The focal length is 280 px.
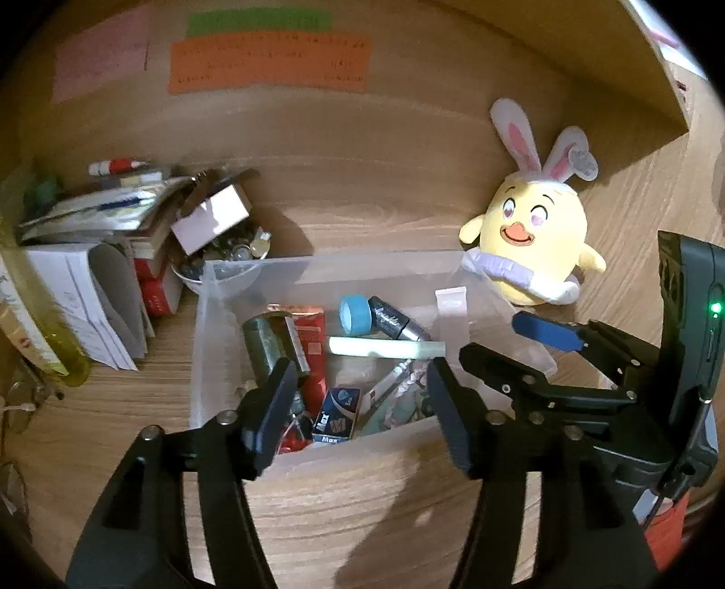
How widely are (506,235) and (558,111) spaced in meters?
0.249

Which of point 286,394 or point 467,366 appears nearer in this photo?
point 286,394

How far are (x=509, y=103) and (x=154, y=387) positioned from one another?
0.500 meters

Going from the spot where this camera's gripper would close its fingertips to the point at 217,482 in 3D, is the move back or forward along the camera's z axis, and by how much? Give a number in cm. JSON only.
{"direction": "back", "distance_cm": 8.2}

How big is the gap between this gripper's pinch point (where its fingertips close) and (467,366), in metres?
0.064

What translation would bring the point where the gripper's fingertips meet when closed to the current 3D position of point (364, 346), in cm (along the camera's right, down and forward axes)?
(0.2, 1.1, 10.8)

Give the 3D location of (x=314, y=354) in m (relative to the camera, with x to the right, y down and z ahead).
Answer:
(-0.039, 0.050, 0.222)

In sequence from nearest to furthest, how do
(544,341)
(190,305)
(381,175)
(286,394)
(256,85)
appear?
1. (286,394)
2. (544,341)
3. (256,85)
4. (190,305)
5. (381,175)

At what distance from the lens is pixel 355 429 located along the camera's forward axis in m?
0.191

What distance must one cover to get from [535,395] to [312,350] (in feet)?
0.558

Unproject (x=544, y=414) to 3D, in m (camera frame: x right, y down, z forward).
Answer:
(0.070, 0.047, 0.083)

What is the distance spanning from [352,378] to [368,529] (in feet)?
0.429

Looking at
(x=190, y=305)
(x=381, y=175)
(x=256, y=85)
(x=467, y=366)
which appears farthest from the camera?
(x=381, y=175)

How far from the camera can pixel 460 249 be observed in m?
0.431

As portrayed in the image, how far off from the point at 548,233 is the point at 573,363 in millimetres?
178

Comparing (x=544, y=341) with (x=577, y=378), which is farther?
(x=577, y=378)

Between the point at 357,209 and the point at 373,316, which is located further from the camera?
the point at 357,209

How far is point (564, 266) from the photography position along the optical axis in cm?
27.5

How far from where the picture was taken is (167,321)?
241 mm

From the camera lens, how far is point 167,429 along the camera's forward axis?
16.4 centimetres

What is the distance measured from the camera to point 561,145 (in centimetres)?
27.5

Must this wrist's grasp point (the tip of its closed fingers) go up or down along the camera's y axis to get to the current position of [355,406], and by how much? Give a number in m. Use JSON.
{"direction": "down", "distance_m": 0.050}

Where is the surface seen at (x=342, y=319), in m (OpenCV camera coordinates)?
(-0.018, 0.024, 0.255)

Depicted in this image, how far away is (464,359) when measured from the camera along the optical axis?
15.0cm

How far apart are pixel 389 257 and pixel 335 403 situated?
13.8 centimetres

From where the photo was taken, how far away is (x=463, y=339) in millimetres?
253

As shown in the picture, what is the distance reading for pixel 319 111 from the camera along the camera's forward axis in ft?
0.804
